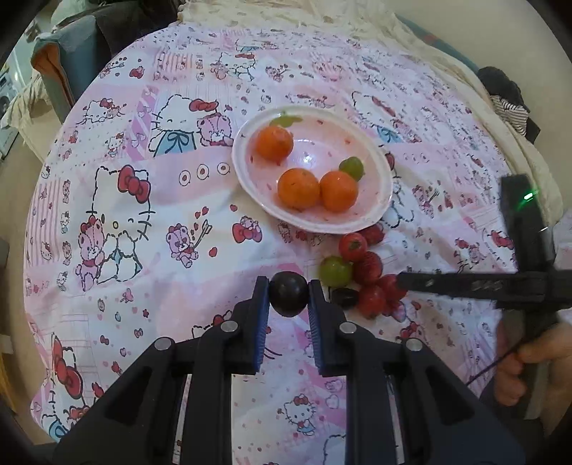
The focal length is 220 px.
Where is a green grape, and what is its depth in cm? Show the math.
Position in the image: (351, 167)
Opposite edges: (343, 160), (364, 174)
Size in pixels = sqrt((364 - 343)^2 + (174 - 160)^2) = 25 px
Real size ≈ 3.1 cm
Distance = focal length * real size / size in pixels = 220 * 3.1 / 25 = 27.3 cm
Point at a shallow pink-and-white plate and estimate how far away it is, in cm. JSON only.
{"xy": [247, 178], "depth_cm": 21.6}
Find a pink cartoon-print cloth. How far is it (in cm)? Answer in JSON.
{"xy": [142, 200], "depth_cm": 19.0}
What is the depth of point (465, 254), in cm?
23.5
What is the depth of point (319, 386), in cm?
14.6
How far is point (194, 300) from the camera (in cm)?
16.1
